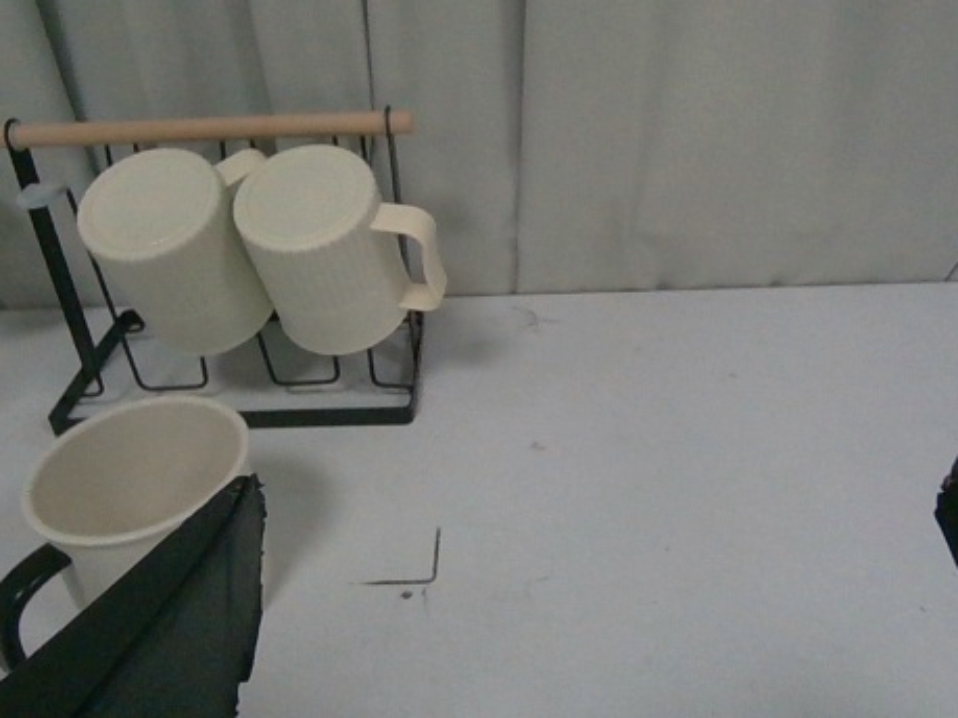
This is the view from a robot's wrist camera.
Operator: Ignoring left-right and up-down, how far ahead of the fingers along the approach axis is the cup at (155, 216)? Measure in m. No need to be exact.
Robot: 0.31
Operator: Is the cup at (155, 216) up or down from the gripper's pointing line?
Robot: down
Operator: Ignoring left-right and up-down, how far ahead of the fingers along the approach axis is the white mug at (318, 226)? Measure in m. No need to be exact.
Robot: 0.30
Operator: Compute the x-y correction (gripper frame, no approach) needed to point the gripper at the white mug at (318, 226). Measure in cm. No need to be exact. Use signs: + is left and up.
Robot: [10, -11]
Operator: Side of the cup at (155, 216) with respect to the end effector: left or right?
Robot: left
